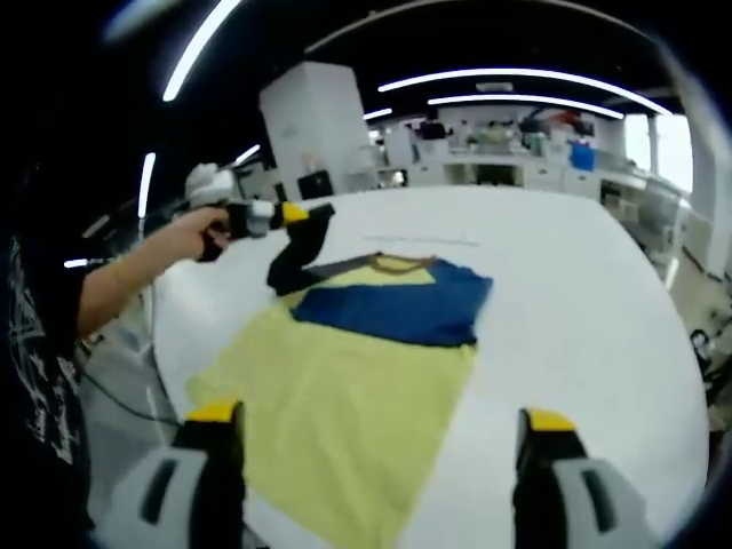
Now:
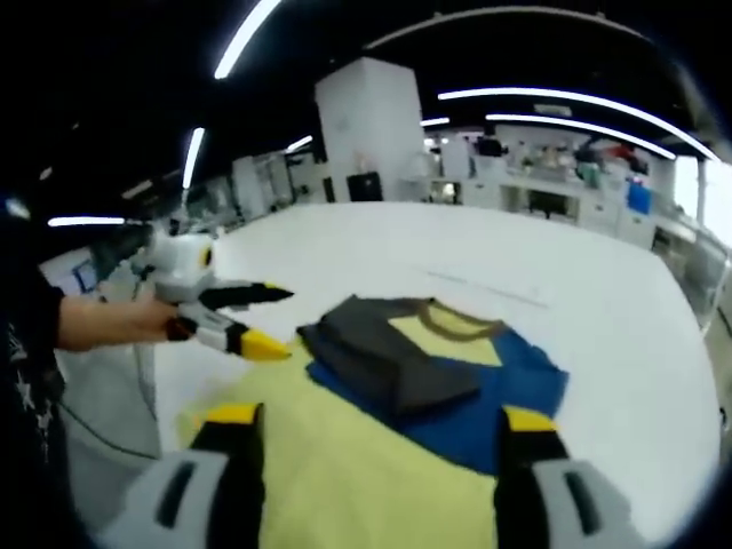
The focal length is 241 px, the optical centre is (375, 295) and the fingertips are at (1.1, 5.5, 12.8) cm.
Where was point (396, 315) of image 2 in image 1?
[352, 267]
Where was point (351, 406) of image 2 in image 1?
[329, 327]
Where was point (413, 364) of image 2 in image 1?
[369, 294]
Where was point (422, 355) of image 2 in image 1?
[374, 287]
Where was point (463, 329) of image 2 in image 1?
[405, 266]
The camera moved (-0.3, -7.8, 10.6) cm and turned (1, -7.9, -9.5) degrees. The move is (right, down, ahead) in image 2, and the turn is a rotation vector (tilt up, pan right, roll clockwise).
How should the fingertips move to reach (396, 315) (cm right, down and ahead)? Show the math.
In image 1: (352, 267)
Lens distortion: small
With the camera's turn undone = (352, 267) rotated by (-1, 7.9, 9.5) degrees = (390, 271)
Disparity in y = 271 - 315 = -44 px
Pixels from centre = 271 - 295 = -24 px
Depth = (focal length * move down - pixels from centre * move ahead) / disparity = (241 * (-7.8) - (-24) * 10.6) / (-44) = (-1879.8 - (-254.4)) / (-44) = -1625.4 / (-44) = 36.9 cm
Right of the camera = (x - centre x) * depth / focal length = (396 - 375) * 36.9 / 241 = 3.2 cm
Down from the camera = (y - centre y) * depth / focal length = (315 - 295) * 36.9 / 241 = 3.1 cm
From the fingertips = (right, down, depth) - fingertips = (3.2, 3.1, 36.9) - (1.1, 5.5, 12.8) = (2.1, -2.4, 24.1) cm
Would the fingertips close on that exact spot? no
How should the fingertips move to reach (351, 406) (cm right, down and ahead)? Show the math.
In image 1: (329, 327)
Lens distortion: too large to triangulate
Depth by eye ≈ 24.3 cm
Right of the camera ≈ -2.7 cm
Down from the camera ≈ 12.1 cm
From the fingertips = (right, down, depth) - fingertips = (-2.7, 12.1, 24.3) - (1.1, 5.5, 12.8) = (-3.8, 6.6, 11.5) cm
Would the fingertips close on that exact spot? no
